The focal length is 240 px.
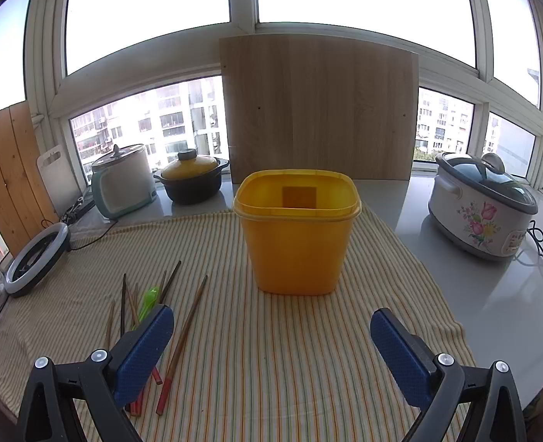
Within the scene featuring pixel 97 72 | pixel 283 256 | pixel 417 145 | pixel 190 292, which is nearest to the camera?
pixel 283 256

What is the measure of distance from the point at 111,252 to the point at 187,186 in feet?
0.763

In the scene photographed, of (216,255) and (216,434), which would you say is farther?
(216,255)

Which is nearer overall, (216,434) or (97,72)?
(216,434)

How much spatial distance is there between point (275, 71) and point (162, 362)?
2.073ft

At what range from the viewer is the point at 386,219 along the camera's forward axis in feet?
1.587

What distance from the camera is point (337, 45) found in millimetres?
476

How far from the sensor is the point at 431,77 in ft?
1.741

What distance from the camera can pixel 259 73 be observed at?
0.516 m

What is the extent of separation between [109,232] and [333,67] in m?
0.684

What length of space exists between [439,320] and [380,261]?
14.3cm

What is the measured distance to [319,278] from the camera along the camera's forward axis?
293 mm

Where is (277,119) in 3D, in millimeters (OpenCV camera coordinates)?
(15, -264, 577)

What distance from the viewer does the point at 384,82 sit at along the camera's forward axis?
1.713 feet

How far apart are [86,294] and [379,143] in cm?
78.7

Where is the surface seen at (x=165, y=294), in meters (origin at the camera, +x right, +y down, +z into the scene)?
(-0.161, 0.109, 0.323)

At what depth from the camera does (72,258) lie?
15.68 inches

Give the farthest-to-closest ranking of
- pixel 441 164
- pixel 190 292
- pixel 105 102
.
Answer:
pixel 105 102, pixel 441 164, pixel 190 292

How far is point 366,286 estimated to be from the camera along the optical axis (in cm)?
32.5

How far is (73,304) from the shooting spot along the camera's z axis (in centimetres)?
29.3

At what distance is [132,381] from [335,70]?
2.201 feet

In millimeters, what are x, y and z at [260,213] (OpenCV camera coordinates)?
(-11, -7, 241)

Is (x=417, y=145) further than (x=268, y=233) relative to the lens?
Yes
